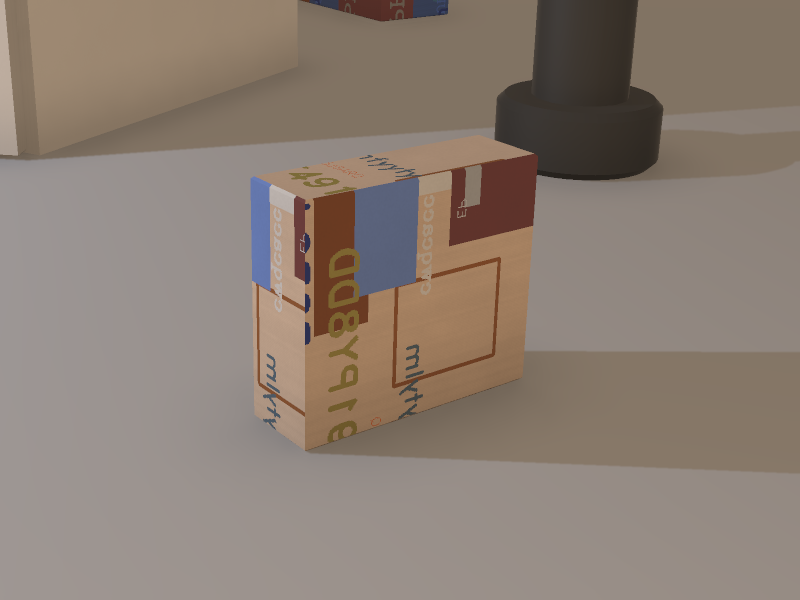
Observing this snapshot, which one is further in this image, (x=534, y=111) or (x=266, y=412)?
(x=534, y=111)

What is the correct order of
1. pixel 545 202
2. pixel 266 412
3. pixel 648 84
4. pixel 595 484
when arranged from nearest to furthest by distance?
1. pixel 595 484
2. pixel 266 412
3. pixel 545 202
4. pixel 648 84

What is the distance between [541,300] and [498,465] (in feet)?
0.439

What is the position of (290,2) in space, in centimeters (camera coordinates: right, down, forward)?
(-7.4, -20.1, 86.6)

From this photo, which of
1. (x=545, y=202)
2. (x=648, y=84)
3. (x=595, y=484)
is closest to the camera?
(x=595, y=484)

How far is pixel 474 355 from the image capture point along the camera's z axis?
0.418 m

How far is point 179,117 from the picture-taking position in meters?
0.751

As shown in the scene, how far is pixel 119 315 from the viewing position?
1.568ft

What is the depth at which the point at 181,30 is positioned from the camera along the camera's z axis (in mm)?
761

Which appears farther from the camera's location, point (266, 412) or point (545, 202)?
point (545, 202)

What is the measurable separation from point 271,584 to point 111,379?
0.131m

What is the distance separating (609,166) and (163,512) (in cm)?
36.7

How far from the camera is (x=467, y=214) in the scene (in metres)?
0.396

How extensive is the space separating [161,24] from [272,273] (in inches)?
16.05

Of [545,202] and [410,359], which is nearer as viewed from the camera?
[410,359]

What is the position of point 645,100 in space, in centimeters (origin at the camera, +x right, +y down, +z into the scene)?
(12.9, -10.5, 67.2)

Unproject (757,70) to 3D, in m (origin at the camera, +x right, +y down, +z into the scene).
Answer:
(0.257, -0.165, 0.921)

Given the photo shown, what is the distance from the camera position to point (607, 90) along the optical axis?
0.656 m

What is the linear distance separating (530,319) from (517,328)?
0.195ft

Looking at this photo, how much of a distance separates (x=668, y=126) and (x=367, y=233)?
43.4 cm

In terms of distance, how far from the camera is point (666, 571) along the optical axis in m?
0.333

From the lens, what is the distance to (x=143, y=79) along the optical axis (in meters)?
0.737

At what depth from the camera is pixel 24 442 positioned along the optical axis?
0.386 meters
